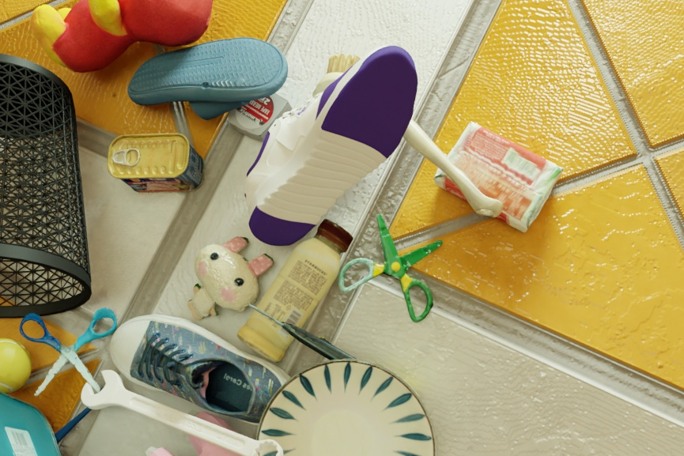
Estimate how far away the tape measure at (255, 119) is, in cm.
85.9
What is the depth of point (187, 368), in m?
0.736
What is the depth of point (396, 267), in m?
0.781
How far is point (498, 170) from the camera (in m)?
0.761
